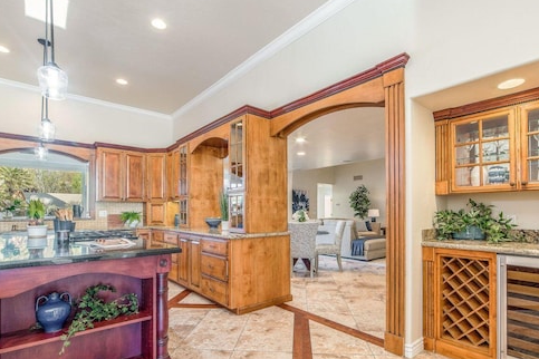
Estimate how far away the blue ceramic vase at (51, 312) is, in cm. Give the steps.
Endpoints: (53, 291), (53, 333)
Physical size: about 24.5 cm
Size in the image = 333 - 291 = 42 px
Focal length: about 290 px
Distance from the camera = focal length * physical size / size in the image = 290 * 24.5 / 42 = 169.2 cm
